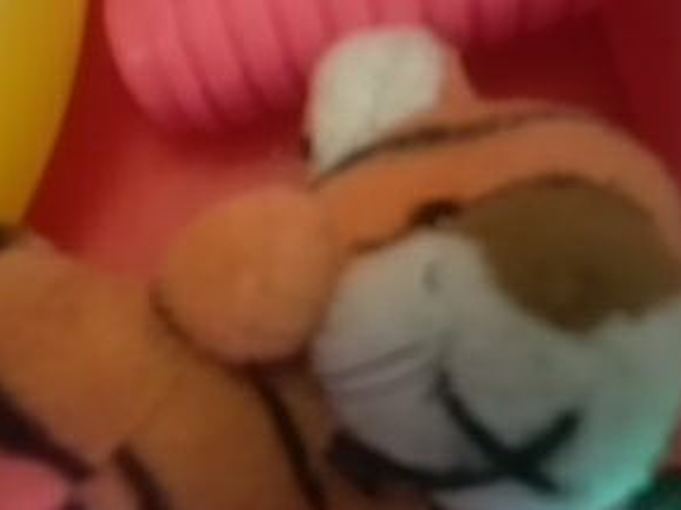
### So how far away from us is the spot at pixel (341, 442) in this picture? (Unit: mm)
The spot at pixel (341, 442) sits about 45 mm away.

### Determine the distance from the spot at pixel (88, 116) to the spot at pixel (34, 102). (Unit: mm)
approx 15 mm

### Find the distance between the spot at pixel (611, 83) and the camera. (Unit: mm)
The spot at pixel (611, 83) sits about 75 mm away.

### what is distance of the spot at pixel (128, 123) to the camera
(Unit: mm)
Close to 79 mm.

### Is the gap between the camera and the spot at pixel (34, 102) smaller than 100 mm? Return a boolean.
true

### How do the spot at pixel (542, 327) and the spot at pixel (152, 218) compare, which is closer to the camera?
The nearer one is the spot at pixel (542, 327).

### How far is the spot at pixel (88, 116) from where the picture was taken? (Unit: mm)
79 mm or so.

